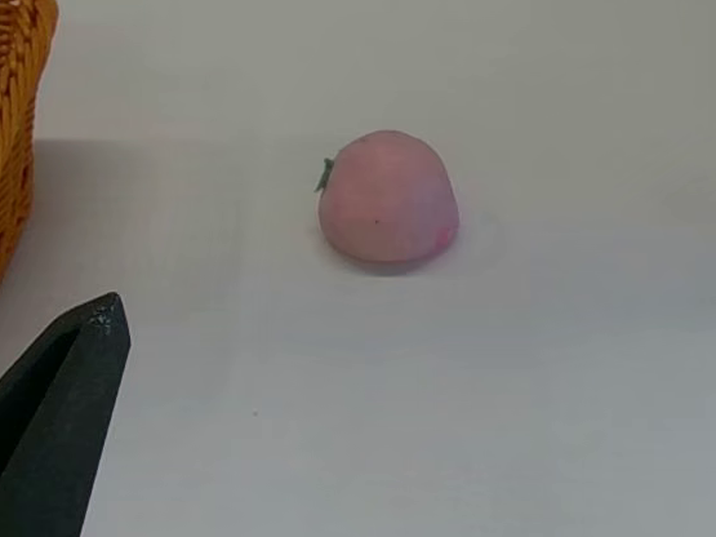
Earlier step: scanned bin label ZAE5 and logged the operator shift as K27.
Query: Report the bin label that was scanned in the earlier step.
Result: The scanned bin label was ZAE5.
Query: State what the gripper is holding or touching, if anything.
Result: Nothing.
Query: Identify the one closer to the camera: the peach seen at (387, 198) or the table seen at (443, 464).
Result: table
Query: Which is further into the scene, pixel (472, 500) or pixel (223, 173)?
Result: pixel (223, 173)
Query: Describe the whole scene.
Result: A rounded pink object with a small green bit on its side sits on a plain, pale surface. Part of an orange-brown woven basket shows at the upper left edge. A dark gripper finger reaches in from the lower left.
Query: Next, the distance between the table seen at (443, 464) and the peach seen at (387, 198). [mm] Roughly is fine. Leave out the unit.
Result: 128
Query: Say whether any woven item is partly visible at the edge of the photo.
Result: Yes, a woven item is partly visible at the left edge.
